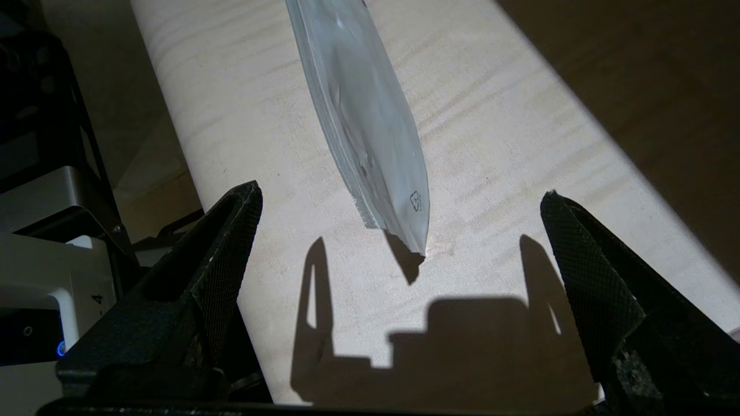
Taking depth into account, what's the distance between point (566, 17) and point (210, 123)?
A) 21cm
B) 66cm
C) 12cm
D) 37cm
Answer: A
Taking depth into account, what's the distance between point (263, 306) and point (78, 262)?
A) 28cm
B) 17cm
Answer: A
Taking depth into account, what's the distance between point (319, 160) and point (321, 341)?
A) 3cm
B) 9cm
C) 1cm
D) 5cm
Answer: B
Does point (78, 262) appear deeper in the image than point (263, 306)?
A) Yes
B) No
Answer: A
Estimate the distance between the camera and point (321, 341).
A) 11cm
B) 45cm
C) 28cm
D) 18cm
Answer: D
Where along the depth axis is point (210, 123), counting from the camera?
A) 45cm
B) 22cm
Answer: B
Are the camera and point (434, 248) separated by more than 28cm?
A) No
B) Yes
Answer: A
